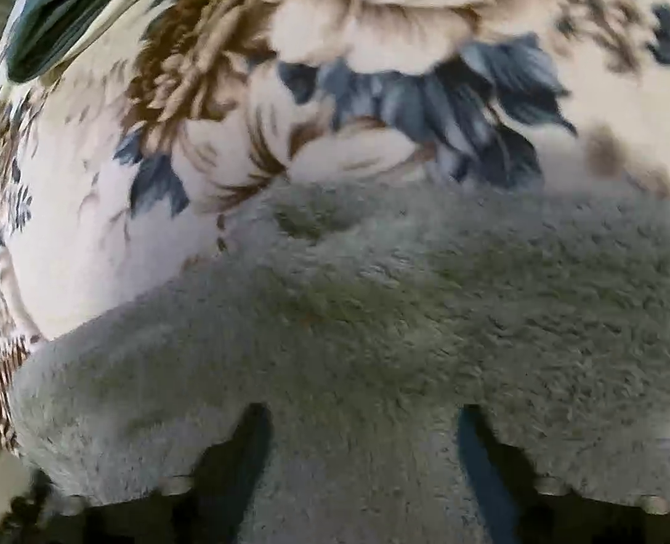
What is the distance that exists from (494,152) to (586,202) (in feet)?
0.189

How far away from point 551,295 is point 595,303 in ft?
0.087

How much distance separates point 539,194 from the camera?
0.581 ft

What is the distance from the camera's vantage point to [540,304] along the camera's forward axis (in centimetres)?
17.7

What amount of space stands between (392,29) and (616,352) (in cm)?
23.2

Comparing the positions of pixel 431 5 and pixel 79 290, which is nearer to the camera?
pixel 431 5

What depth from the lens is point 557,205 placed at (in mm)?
173

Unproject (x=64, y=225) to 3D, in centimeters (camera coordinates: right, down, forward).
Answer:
(-27.2, -5.4, 30.2)

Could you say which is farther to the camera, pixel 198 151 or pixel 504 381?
pixel 198 151

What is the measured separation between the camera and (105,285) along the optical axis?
289mm

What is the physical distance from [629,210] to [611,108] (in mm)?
61

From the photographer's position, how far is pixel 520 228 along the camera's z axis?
182mm

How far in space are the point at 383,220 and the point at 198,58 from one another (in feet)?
0.653

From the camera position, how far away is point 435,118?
19.3 centimetres

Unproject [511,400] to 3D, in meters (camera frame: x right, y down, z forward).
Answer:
(0.095, 0.068, 0.177)

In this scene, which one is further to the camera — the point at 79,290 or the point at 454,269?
the point at 79,290

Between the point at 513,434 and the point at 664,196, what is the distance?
0.539 ft

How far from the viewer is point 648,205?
151 mm

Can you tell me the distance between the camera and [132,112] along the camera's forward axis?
0.270 m

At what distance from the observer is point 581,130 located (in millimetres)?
164

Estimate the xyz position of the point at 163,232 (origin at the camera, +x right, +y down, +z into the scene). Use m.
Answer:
(-0.131, -0.032, 0.264)
